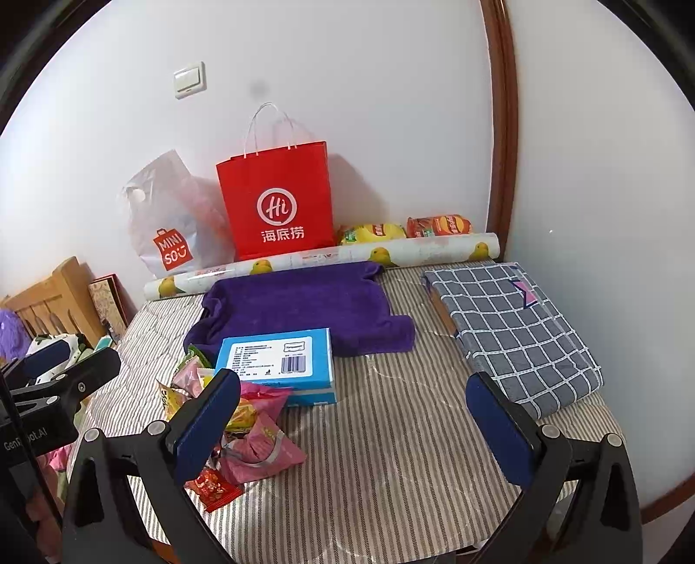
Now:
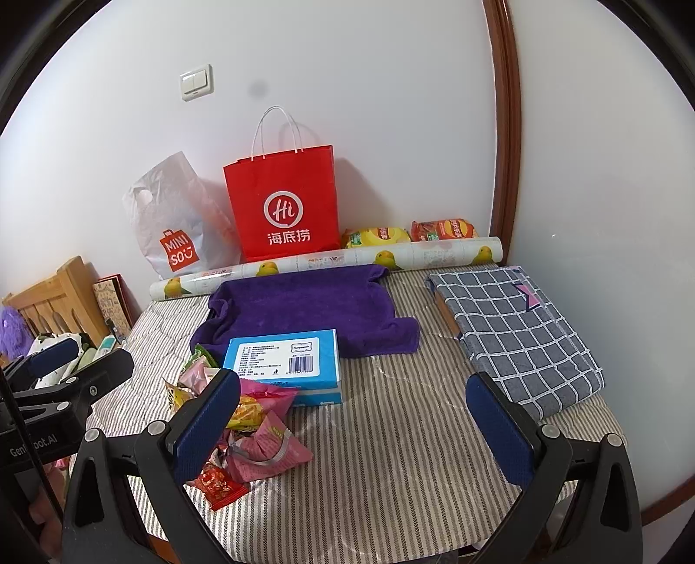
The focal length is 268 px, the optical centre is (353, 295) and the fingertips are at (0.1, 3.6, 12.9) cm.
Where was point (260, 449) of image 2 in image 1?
[253, 451]
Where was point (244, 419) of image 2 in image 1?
[236, 421]
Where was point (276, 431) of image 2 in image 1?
[269, 432]
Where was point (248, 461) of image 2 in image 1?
[241, 463]
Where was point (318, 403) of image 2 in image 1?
[311, 403]
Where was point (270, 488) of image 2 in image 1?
[264, 490]
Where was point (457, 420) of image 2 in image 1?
[453, 420]
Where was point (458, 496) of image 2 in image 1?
[455, 497]
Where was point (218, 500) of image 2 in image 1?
[212, 502]
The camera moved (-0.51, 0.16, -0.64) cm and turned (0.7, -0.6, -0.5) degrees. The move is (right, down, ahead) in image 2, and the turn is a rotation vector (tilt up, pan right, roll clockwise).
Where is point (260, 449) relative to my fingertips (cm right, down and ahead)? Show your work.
Same point in image 1: (253, 451)
Lens distortion: too large to triangulate
Estimated depth ~ 23.1 cm
Right of the camera ~ -9.5 cm
Down from the camera ~ 15.9 cm
Offset = (right, down, depth) - fingertips = (-9.5, 15.9, 23.1) - (0.1, 3.6, 12.9) = (-9.6, 12.3, 10.2) cm
Between the fingers? no
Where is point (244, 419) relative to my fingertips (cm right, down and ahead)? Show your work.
Same point in image 1: (236, 421)
Lens distortion: too large to triangulate
Estimated depth ~ 24.5 cm
Right of the camera ~ -11.5 cm
Down from the camera ~ 13.2 cm
Offset = (right, down, depth) - fingertips = (-11.5, 13.2, 24.5) - (0.1, 3.6, 12.9) = (-11.6, 9.6, 11.6) cm
Between the fingers? no
